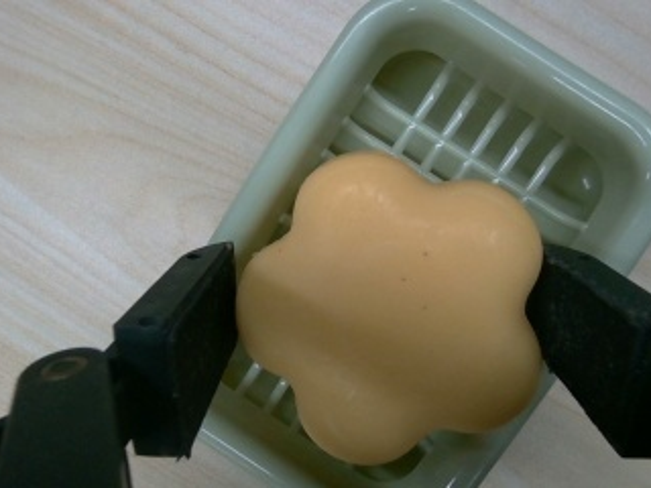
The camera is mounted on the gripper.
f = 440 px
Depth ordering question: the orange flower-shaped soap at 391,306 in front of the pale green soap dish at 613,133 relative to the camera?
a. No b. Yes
b
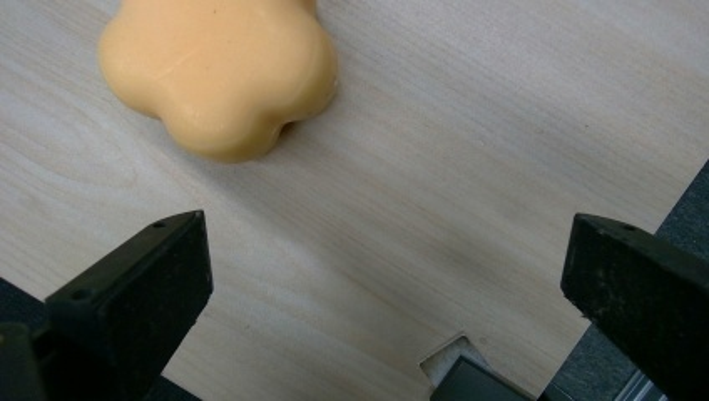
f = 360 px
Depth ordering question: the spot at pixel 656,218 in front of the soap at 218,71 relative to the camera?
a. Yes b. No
b
